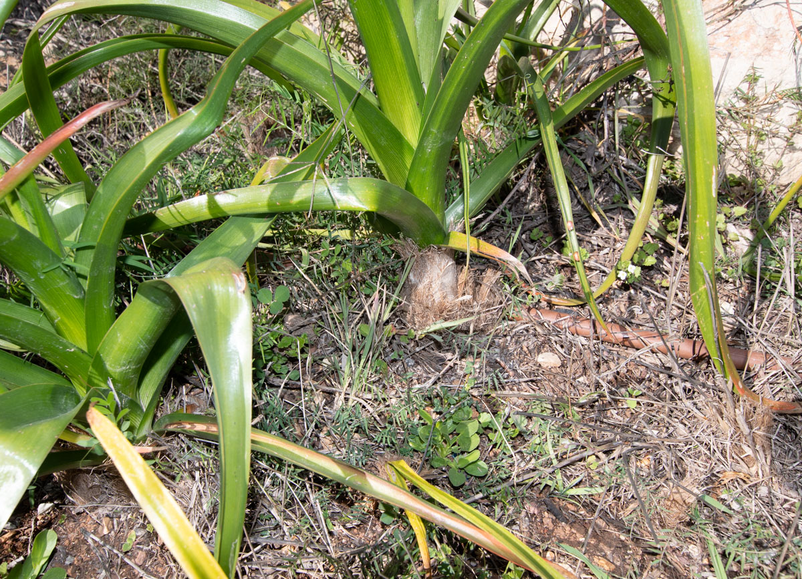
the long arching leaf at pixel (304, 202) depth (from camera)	82.4 centimetres
